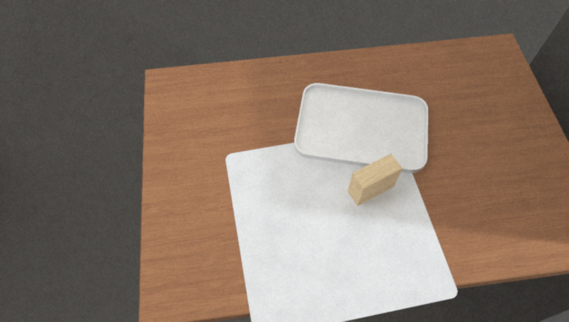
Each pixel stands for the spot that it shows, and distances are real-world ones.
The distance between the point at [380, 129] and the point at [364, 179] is 6.7 inches.
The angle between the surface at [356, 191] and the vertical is 0°.
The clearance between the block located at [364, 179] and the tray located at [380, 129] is 0.3 inches.
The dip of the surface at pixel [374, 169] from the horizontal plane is 0°.
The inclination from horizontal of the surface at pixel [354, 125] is 0°.
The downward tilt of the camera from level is 60°.
